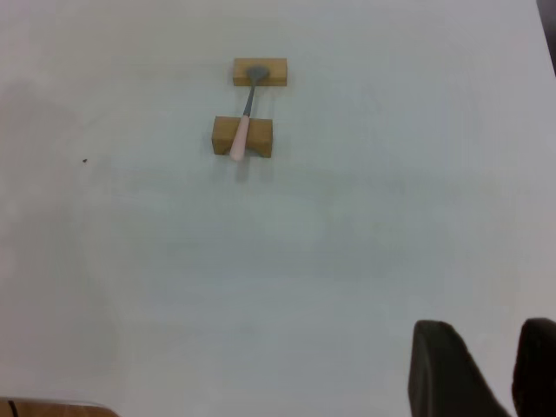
[request] How far from the camera would you say the spoon located at (241, 130) is?
[reply] roughly 56.4 centimeters
[request] Point (49, 148) — depth?
[reply] roughly 57.8 centimeters
[request] Depth order question: does point (539, 281) come after point (256, 16) going away from the camera? Yes or no?
[reply] no
[request] Does point (274, 39) appear closer to the camera than point (442, 293) in this picture? Yes or no?
[reply] no
[request] dist the spoon located at (241, 130) to point (442, 293)?
[reply] roughly 26.1 centimeters
[request] Guess how far point (312, 31) is from the lens.
[reply] roughly 67.6 centimeters
